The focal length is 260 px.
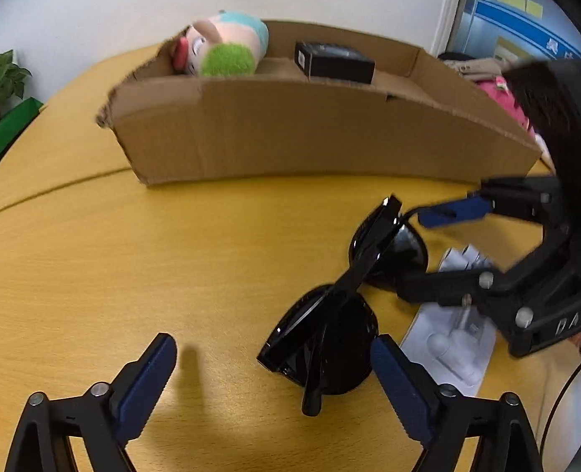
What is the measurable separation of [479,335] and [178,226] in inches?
7.93

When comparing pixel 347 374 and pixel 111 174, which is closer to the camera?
pixel 347 374

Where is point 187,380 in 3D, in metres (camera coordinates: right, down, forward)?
(-0.052, 0.072, 0.107)

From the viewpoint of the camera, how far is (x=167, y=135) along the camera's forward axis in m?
0.138

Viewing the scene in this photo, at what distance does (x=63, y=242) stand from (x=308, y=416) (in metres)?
0.213

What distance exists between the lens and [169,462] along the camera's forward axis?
0.078 meters

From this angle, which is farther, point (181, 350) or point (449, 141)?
point (449, 141)

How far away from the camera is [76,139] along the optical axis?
0.233 m

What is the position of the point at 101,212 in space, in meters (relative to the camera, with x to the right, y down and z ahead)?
(-0.149, -0.023, 0.164)

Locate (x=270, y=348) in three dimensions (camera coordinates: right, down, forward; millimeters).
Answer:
(-8, 50, 106)

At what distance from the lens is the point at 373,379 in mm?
116

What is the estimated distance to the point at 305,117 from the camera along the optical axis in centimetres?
14.6

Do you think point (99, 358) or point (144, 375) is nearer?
point (144, 375)

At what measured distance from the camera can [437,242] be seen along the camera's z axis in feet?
0.580

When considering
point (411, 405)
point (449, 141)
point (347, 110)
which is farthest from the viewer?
point (449, 141)

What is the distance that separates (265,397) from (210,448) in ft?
0.131

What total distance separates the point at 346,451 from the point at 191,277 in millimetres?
130

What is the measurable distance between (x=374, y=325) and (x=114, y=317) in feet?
0.485

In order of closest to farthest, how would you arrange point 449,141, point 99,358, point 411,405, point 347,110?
point 411,405
point 99,358
point 347,110
point 449,141

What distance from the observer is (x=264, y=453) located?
8.9 centimetres

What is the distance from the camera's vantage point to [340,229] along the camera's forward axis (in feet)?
0.564

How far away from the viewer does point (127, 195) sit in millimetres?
175

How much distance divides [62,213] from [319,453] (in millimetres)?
263
